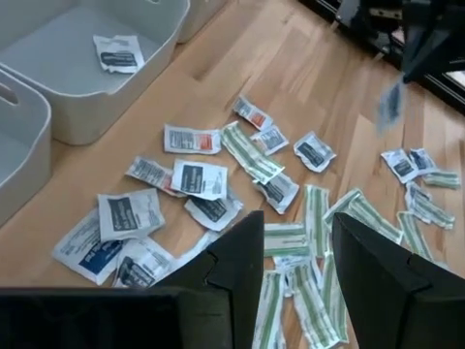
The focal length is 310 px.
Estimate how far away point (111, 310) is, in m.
0.034
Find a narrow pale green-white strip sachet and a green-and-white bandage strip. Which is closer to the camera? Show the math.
Narrow pale green-white strip sachet: pixel (330, 294), depth ≈ 33.2 cm
Green-and-white bandage strip: pixel (259, 165), depth ≈ 36.9 cm
Compare the depths: 33.2 < 36.9
Closer: narrow pale green-white strip sachet
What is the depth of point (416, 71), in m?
0.310
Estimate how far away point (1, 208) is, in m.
0.224
